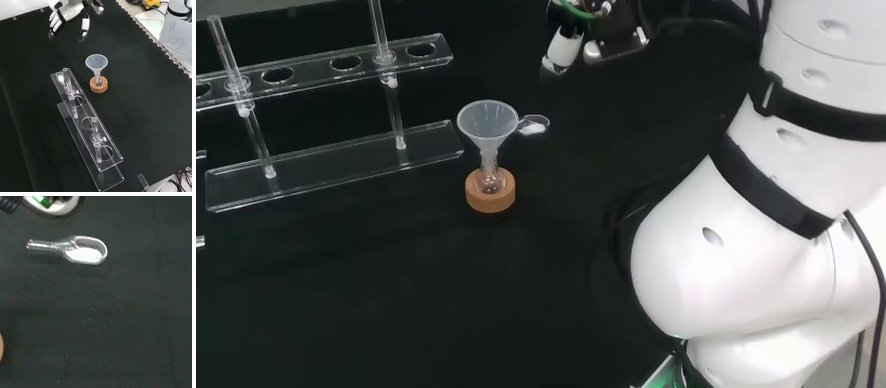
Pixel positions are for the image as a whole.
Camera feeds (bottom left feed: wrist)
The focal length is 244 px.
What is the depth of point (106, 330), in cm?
29.0
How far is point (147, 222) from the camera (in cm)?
38.6
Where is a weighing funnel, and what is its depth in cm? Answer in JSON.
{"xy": [84, 252], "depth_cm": 33.9}
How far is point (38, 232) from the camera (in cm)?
35.1
